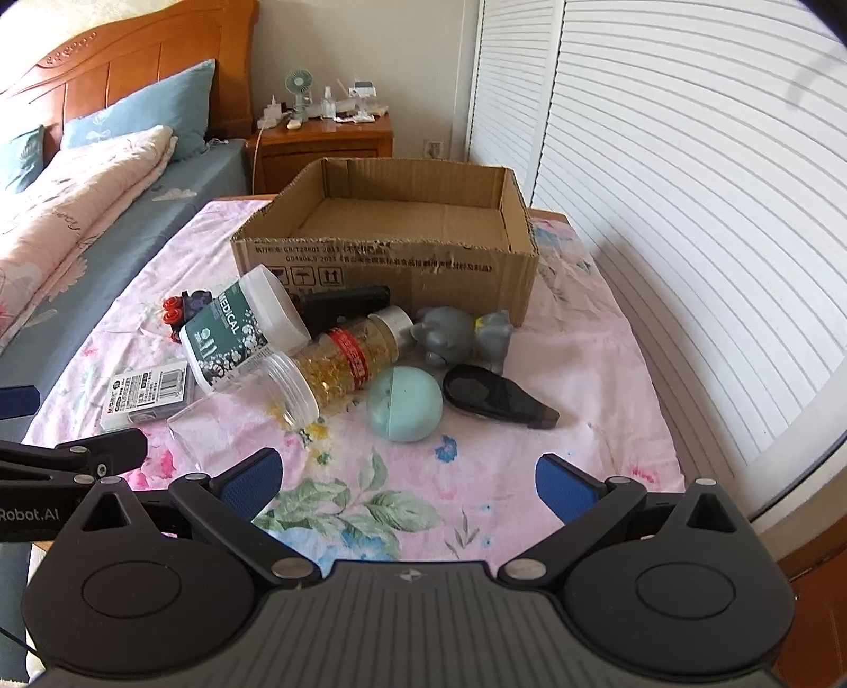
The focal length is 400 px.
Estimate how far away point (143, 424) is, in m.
0.256
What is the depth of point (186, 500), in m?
0.073
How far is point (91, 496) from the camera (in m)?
0.065
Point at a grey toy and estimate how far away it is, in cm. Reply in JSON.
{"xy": [461, 339], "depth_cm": 28.1}
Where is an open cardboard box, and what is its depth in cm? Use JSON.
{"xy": [392, 265], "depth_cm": 30.1}
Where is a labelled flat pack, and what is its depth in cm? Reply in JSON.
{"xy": [143, 395], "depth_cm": 26.3}
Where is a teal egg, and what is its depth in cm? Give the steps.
Position in the image: (405, 405)
Edges: (366, 404), (443, 404)
Size in pixels = 443 − 366 = 77 px
Real size ≈ 5.2 cm
Distance from the camera = focal length × real size ÷ size in pixels = 400 × 5.2 ÷ 77 = 27.0 cm
